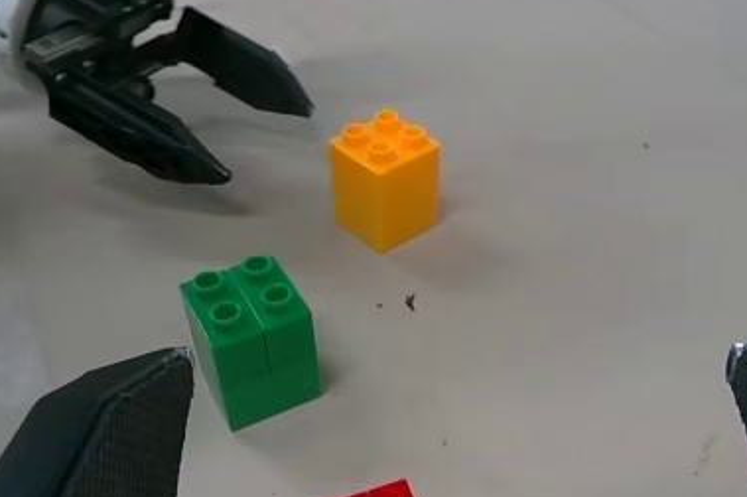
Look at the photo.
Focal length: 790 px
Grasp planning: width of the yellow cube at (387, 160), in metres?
~0.040 metres
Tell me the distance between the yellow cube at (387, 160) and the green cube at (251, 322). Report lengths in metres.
~0.088 metres
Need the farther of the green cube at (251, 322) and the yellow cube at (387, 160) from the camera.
The yellow cube
